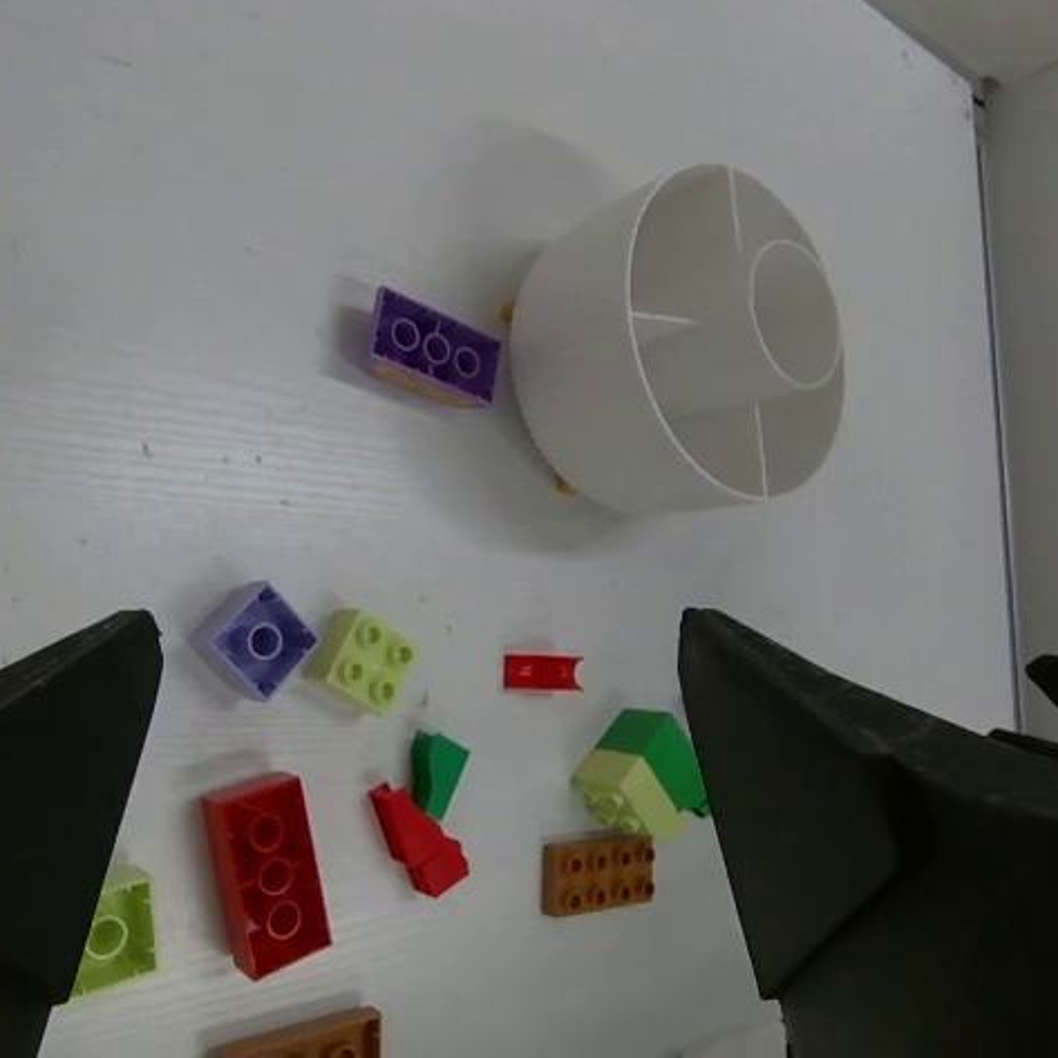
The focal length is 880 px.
For someone standing behind the camera and looking the same way, is the yellow-green lego at (363,656) to their left or right?
Left.
If this photo were placed immediately to the left of another photo, would the red lego at (258,833) be closer to the join than to this photo's outer edge?
No.
